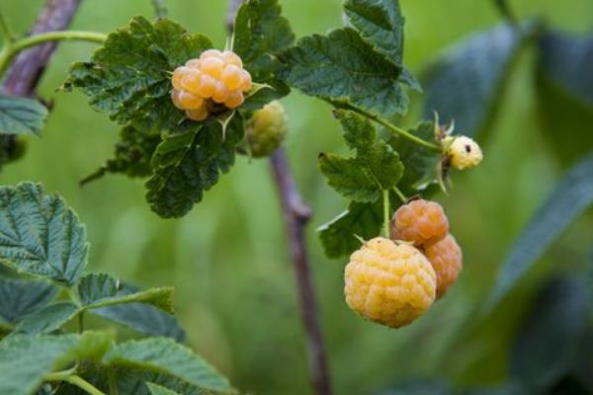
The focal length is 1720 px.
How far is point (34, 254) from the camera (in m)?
0.391
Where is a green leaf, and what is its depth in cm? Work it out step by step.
Pixel: (137, 72)
Edge pixels: (92, 106), (201, 35)
Apparent size = √((201 - 92)² + (106 - 35)²) = 130 px
Physical size ≈ 2.9 cm
Distance from the camera = focal length × physical size / apparent size = 1720 × 2.9 / 130 = 38.4 cm
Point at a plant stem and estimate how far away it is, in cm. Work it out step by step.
Pixel: (386, 212)
Edge pixels: (385, 190), (387, 238)
Apparent size = √((387 - 385)² + (238 - 190)²) = 48 px
Physical size ≈ 1.1 cm
Distance from the camera = focal length × physical size / apparent size = 1720 × 1.1 / 48 = 39.4 cm
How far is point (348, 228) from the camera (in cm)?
40.8
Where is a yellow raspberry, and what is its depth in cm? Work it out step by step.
Pixel: (389, 282)
Edge pixels: (346, 266), (434, 300)
Apparent size = √((434 - 346)² + (300 - 266)²) = 94 px
Physical size ≈ 2.0 cm
Distance from the camera = focal length × physical size / apparent size = 1720 × 2.0 / 94 = 36.6 cm
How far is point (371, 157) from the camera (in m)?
0.387
